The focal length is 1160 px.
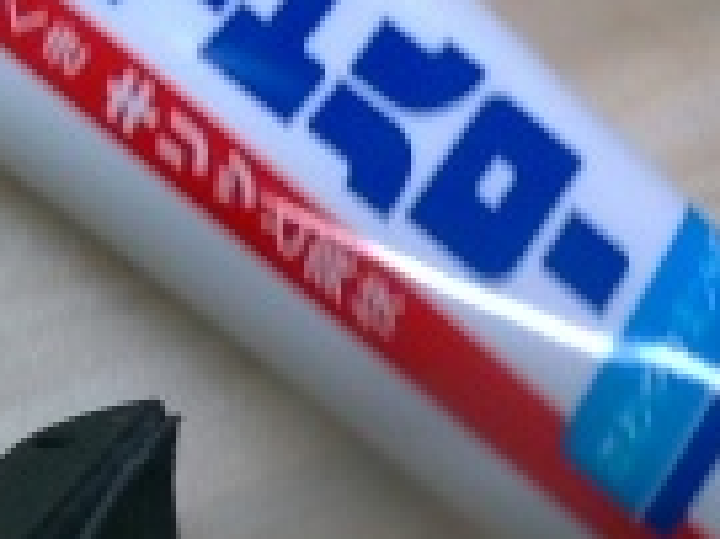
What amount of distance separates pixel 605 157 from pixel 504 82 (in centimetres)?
1.3

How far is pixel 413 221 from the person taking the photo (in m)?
0.112

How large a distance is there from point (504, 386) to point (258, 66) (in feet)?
0.130

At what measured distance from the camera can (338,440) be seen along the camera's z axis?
5.43 inches

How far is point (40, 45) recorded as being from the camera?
11.9 cm

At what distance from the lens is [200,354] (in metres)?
0.137

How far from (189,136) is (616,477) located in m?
0.052

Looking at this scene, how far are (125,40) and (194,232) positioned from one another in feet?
0.065

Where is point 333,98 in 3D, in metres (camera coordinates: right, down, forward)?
(-0.002, -0.016, 0.117)

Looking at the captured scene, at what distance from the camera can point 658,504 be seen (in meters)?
0.106

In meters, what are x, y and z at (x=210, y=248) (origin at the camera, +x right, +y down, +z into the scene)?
(-0.014, -0.002, 0.117)

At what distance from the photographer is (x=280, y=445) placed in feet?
0.448

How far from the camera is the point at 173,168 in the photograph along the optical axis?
11.6 centimetres

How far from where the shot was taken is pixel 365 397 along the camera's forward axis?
0.383ft

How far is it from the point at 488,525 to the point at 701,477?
24 millimetres

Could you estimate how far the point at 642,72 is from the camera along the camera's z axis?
15.9 cm

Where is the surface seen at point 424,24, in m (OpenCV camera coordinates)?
(0.007, -0.025, 0.121)
